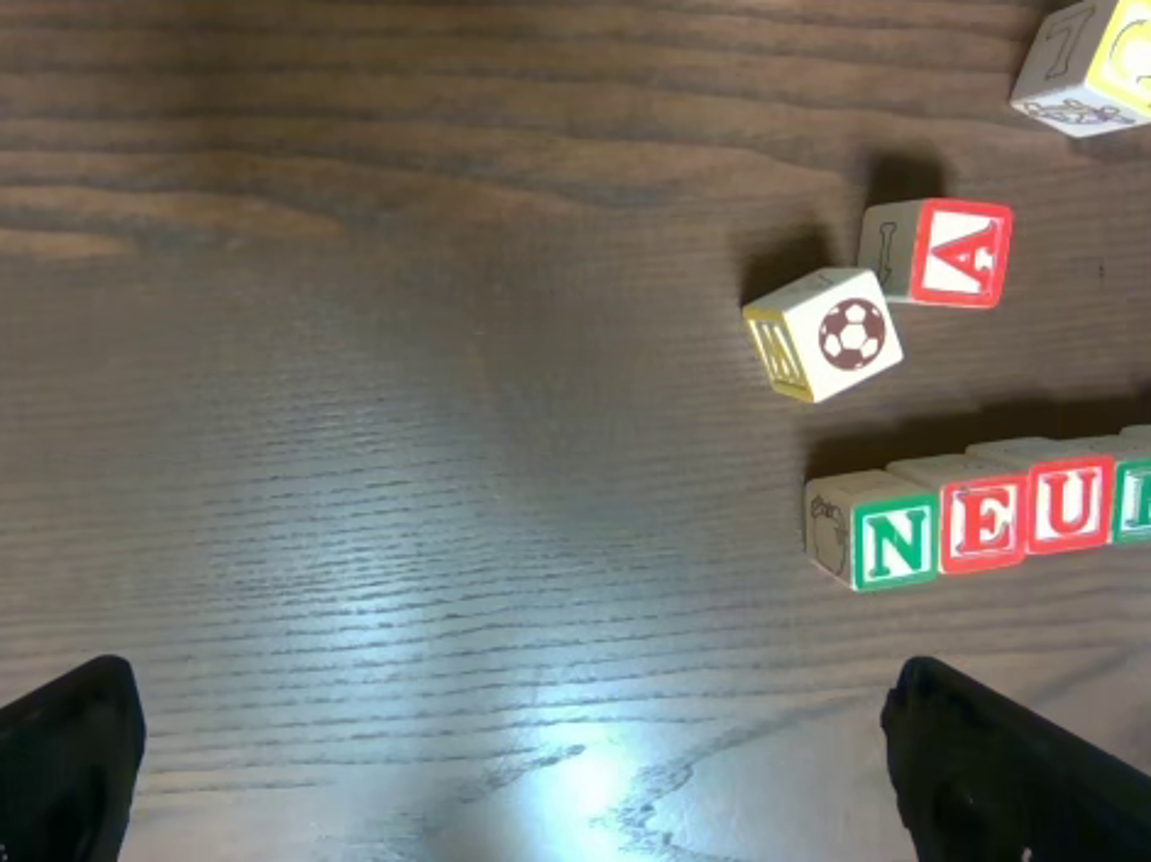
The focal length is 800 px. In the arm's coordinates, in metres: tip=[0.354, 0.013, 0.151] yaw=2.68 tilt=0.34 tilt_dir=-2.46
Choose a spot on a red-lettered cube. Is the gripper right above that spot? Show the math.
Red-lettered cube: at (932, 240)
Spot straight below the gripper: (430, 457)
Gap right in the image ≈ 0.144 m
Gap up in the image ≈ 0.068 m
Image right, in the arm's axes = (cos(yaw), sin(yaw)) = (cos(2.68), sin(2.68)) = (-0.895, 0.445)
Image up, in the arm's axes = (-sin(yaw), cos(yaw)) = (-0.445, -0.895)
Move = gap right × image right + gap up × image up = 0.144 × (-0.895, 0.445) + 0.068 × (-0.445, -0.895) = (-0.159, 0.003) m
New position = tip + move = (0.354, 0.013) + (-0.159, 0.003) = (0.195, 0.016) m
Length of the move = √((-0.159)² + 0.003²) = 0.159 m
Lined up (within 0.02 m)? 0.159 ≥ 0.02, so no
